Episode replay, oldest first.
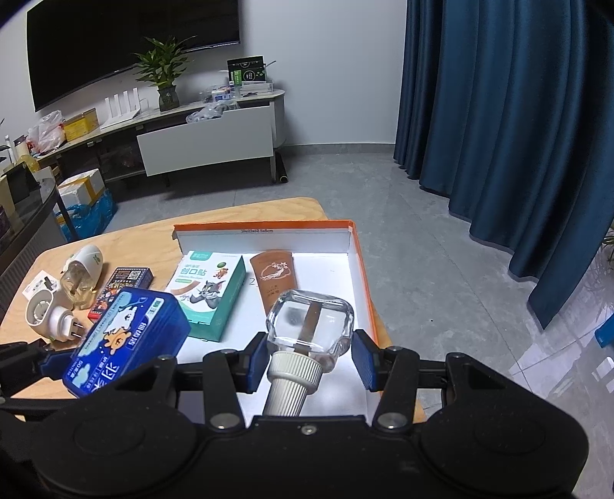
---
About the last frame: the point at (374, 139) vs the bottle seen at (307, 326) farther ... point at (374, 139)
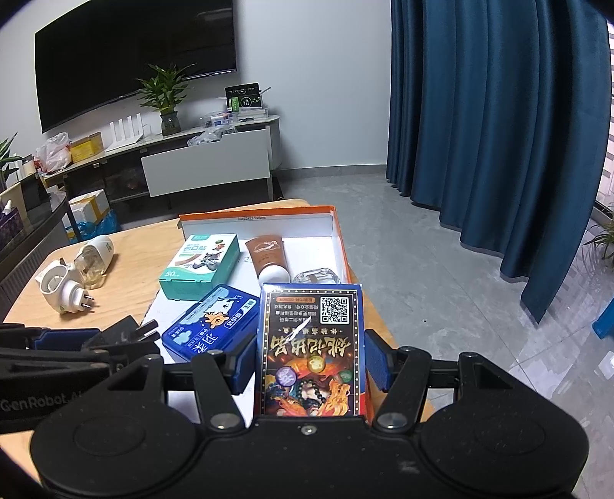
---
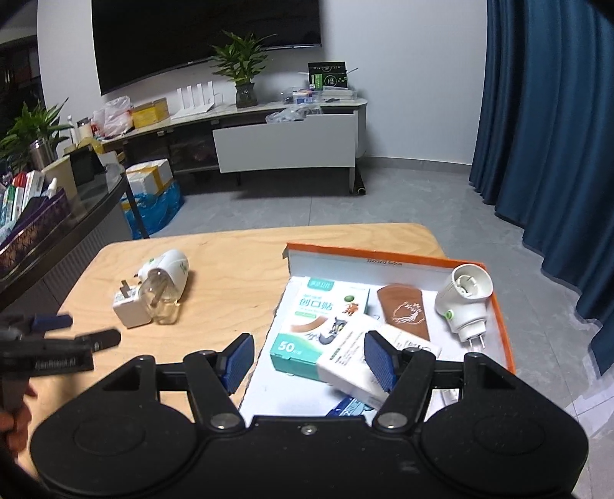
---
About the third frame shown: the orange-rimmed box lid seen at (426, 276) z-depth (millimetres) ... 298
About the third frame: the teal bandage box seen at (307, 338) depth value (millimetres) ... 237
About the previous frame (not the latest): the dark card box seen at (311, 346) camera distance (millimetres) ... 130
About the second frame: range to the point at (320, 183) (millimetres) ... 1661
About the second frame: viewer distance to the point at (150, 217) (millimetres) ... 1409
